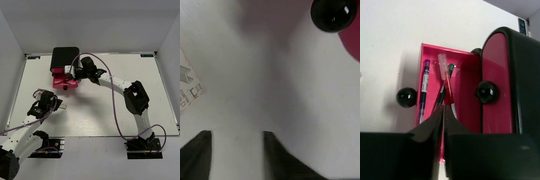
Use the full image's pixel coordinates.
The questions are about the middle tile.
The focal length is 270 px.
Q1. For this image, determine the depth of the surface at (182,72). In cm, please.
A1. 20.1cm

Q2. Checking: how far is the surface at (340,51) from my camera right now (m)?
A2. 0.369m

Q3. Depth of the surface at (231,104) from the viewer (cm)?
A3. 26.3cm

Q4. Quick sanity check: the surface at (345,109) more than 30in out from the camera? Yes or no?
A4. No

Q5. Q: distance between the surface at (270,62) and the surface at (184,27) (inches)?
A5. 4.1in

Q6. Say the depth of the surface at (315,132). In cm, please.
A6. 38.4cm

